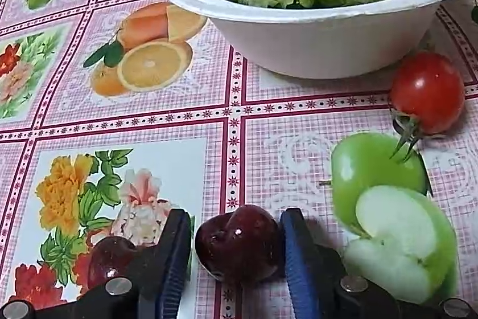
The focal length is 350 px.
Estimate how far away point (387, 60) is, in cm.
13.9
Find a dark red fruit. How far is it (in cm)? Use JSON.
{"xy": [240, 245], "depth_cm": 10.7}
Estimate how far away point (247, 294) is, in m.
0.117
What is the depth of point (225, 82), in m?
0.174
